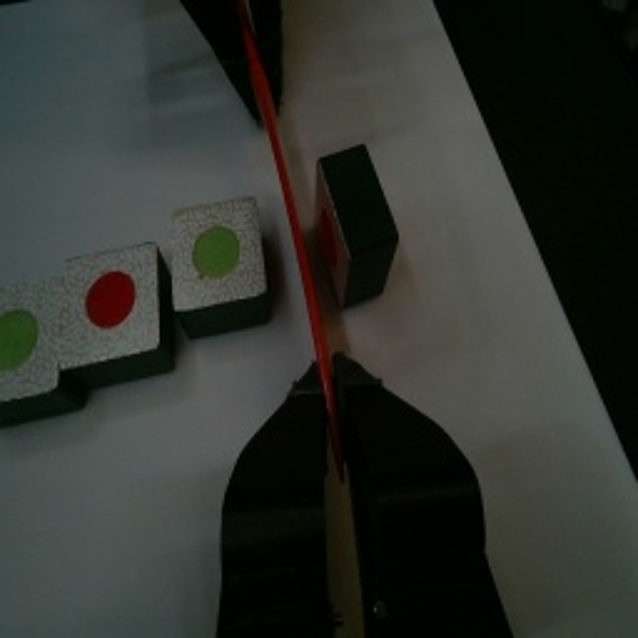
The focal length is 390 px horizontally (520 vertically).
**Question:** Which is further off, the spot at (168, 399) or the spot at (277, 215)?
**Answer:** the spot at (277, 215)

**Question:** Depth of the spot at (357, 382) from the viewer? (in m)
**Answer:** around 0.115 m

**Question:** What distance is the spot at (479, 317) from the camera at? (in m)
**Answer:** around 0.156 m

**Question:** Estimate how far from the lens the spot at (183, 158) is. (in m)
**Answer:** around 0.175 m

